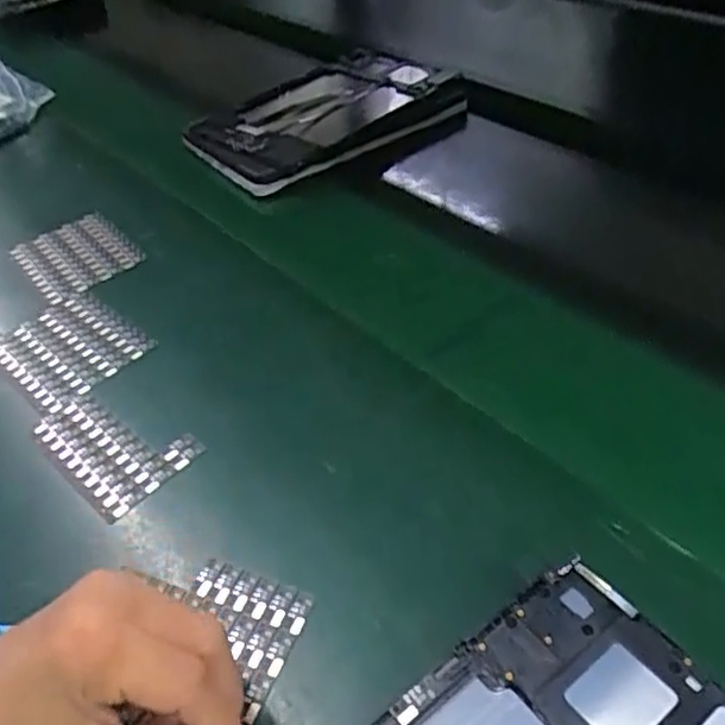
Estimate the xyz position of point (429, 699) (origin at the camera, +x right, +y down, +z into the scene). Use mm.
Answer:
(25, 128, 265)

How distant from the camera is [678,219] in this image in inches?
33.31

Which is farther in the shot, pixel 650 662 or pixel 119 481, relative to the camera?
pixel 119 481

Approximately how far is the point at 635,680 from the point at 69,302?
448 mm

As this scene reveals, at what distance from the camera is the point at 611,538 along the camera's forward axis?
33.4 centimetres

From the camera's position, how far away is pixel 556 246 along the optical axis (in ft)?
2.697

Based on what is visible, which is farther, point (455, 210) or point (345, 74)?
point (345, 74)

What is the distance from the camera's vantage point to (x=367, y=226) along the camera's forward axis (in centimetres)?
66.2

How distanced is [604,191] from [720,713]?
0.637 m

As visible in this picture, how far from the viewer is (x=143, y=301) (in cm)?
54.6

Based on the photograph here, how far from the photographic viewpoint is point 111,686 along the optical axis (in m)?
0.230

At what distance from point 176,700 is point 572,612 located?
0.511 ft

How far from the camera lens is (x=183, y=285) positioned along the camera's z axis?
1.850 feet

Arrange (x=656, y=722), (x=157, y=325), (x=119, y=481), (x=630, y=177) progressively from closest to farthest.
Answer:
(x=656, y=722) → (x=119, y=481) → (x=157, y=325) → (x=630, y=177)

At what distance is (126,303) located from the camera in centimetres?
54.5

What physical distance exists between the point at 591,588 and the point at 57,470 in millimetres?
294

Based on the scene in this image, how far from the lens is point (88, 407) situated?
437 mm

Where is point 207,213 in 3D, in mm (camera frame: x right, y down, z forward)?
(-148, -143, 670)

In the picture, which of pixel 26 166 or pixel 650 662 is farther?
pixel 26 166

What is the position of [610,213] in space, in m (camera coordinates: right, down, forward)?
(0.287, -0.173, 0.812)

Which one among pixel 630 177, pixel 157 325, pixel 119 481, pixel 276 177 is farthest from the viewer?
pixel 630 177

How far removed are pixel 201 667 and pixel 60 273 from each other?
397 millimetres

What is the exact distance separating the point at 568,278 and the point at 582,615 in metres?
0.660
